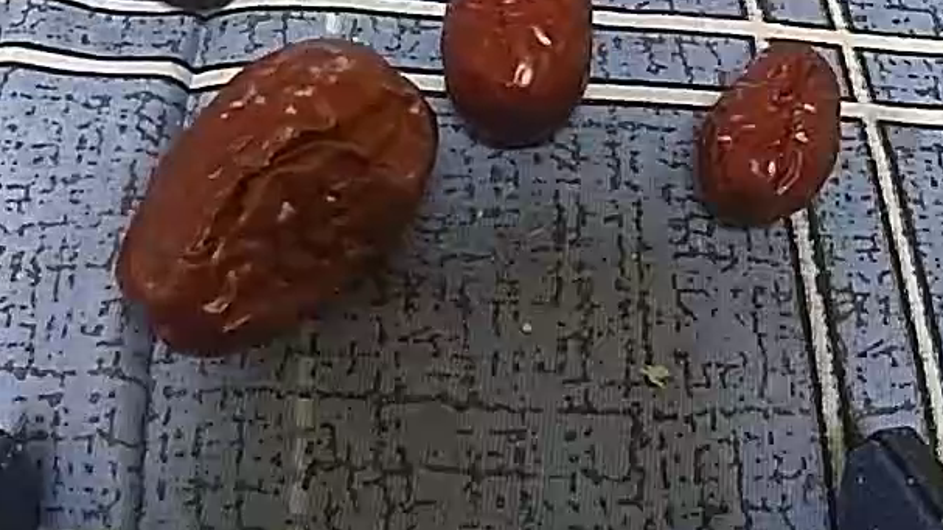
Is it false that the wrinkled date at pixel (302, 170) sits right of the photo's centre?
yes
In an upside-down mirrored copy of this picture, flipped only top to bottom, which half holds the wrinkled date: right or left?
left
